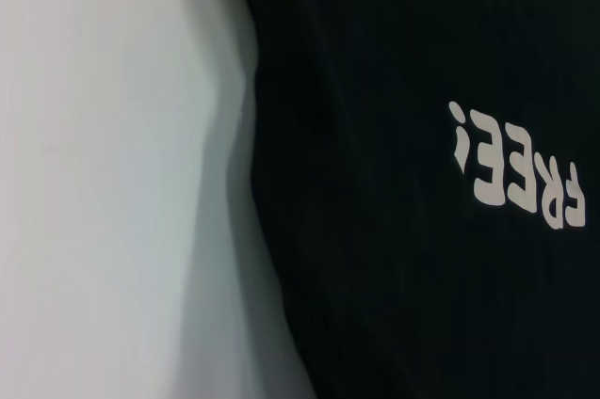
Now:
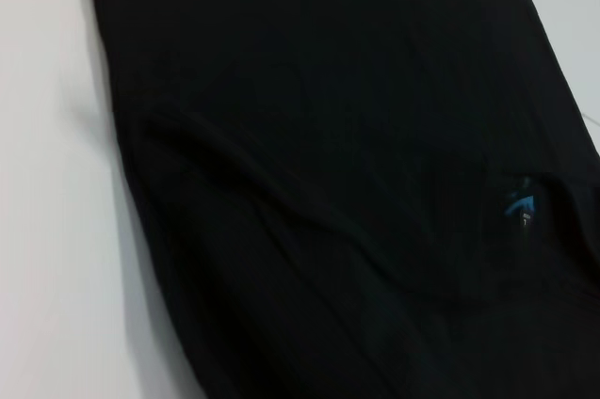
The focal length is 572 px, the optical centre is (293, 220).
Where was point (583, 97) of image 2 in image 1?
out of view
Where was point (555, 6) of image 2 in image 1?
out of view
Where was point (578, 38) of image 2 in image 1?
out of view
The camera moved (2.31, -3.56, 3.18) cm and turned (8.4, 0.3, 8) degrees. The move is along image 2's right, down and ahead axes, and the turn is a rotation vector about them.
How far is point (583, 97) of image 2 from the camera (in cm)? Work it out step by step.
In image 1: out of view, so can't triangulate
Estimated depth ≈ 59.0 cm
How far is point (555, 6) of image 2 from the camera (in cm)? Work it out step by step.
In image 1: out of view, so can't triangulate
Estimated depth ≈ 65.9 cm
